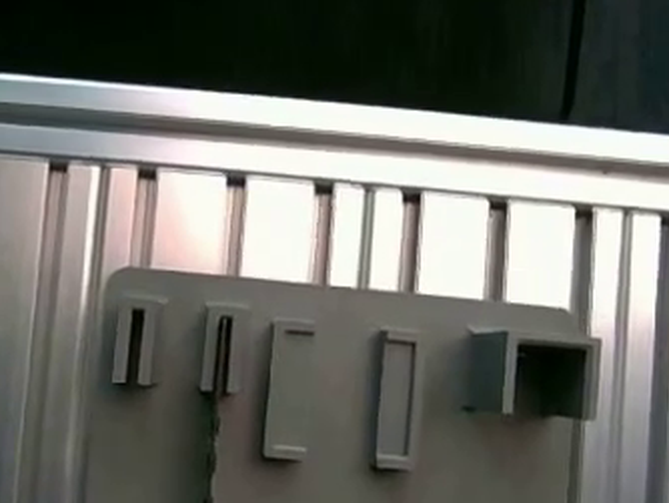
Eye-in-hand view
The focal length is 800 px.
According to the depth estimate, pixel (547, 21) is 1.277 meters from the camera.
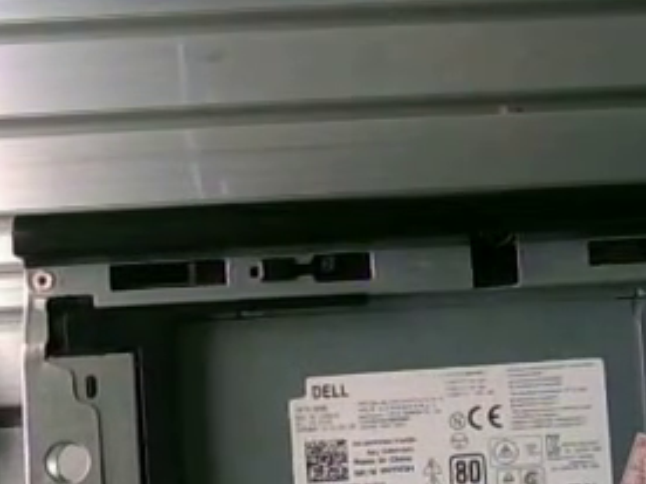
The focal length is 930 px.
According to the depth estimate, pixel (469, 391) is 0.226 meters from the camera.
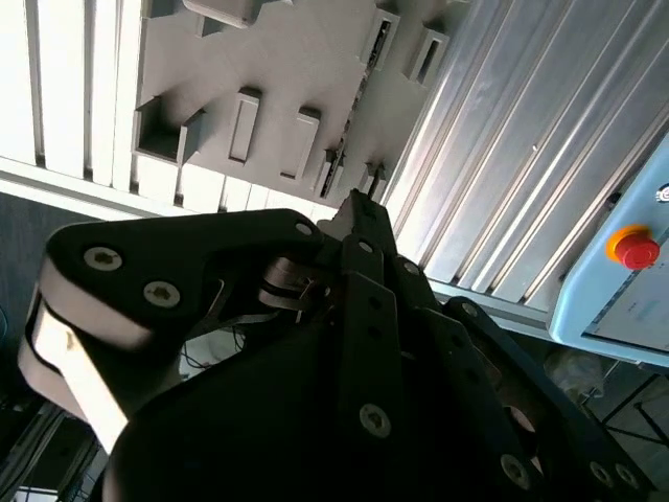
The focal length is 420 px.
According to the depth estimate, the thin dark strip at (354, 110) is 0.316 meters from the camera.
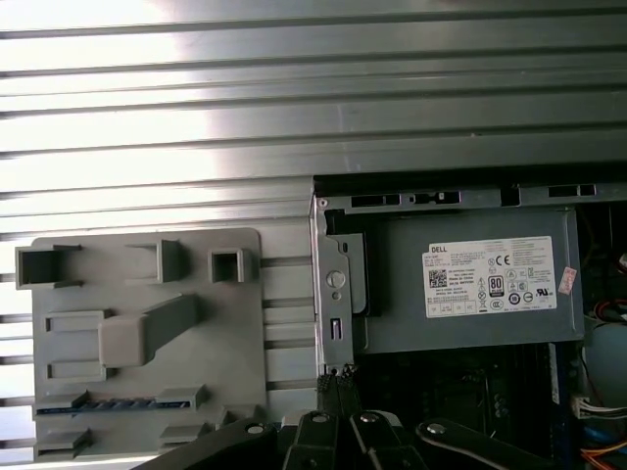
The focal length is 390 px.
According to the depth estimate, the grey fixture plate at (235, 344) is 0.370 meters from the camera.
